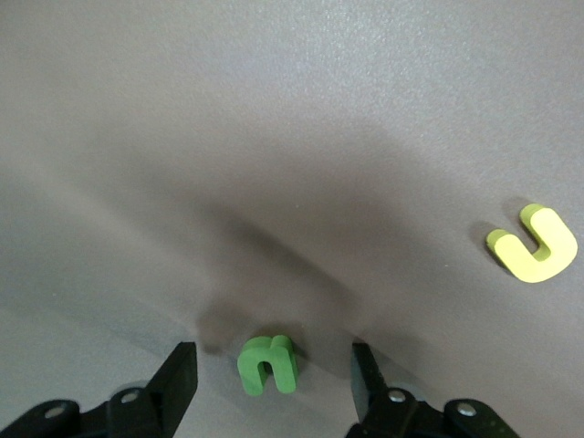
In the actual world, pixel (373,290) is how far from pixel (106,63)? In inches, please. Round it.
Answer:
About 5 inches apart.
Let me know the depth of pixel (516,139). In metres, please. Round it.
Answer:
0.12 metres or so.
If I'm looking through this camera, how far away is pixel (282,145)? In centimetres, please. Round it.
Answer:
13 centimetres, roughly.
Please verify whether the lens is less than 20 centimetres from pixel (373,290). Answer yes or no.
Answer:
Yes.
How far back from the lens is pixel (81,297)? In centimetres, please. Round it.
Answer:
About 15 centimetres from the camera.
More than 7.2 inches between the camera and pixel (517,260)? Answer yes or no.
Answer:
No.
